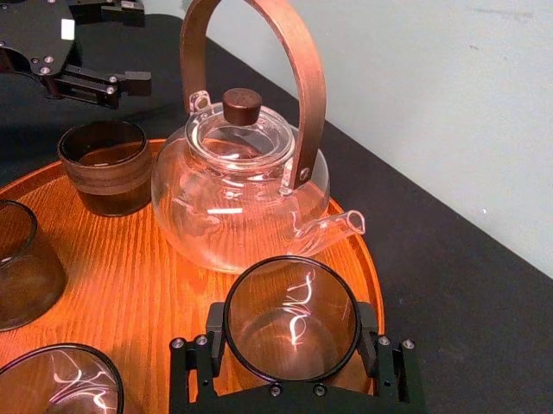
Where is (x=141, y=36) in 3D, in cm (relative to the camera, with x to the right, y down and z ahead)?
(-25.3, -32.5, 62.3)

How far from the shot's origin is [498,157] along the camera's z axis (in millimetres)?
307

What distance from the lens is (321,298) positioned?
19.5 centimetres

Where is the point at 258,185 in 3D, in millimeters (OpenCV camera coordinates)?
(-13, -18, 229)

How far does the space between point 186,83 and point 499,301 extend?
0.310 metres

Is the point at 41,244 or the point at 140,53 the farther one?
the point at 140,53

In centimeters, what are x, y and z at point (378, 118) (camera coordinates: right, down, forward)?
(11.9, -11.1, 40.1)

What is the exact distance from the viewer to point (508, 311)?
273 millimetres

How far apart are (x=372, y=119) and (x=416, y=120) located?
6.1 cm

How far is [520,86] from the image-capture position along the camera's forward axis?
27.4 centimetres

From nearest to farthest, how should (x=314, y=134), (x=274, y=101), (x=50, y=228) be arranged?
(x=314, y=134) → (x=50, y=228) → (x=274, y=101)

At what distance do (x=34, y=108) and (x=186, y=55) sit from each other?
29.3cm

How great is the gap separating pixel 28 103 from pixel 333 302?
461mm

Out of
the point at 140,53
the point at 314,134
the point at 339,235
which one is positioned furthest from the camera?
the point at 140,53

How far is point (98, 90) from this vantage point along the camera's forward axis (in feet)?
0.816

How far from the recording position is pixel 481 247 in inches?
12.68

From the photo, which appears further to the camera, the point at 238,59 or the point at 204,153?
the point at 238,59

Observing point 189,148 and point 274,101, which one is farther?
point 274,101

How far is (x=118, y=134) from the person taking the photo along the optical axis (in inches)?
12.40

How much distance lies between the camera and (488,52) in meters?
0.283

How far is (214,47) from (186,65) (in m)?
0.418

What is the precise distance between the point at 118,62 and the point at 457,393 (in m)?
0.606

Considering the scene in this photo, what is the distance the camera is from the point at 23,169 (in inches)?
13.42
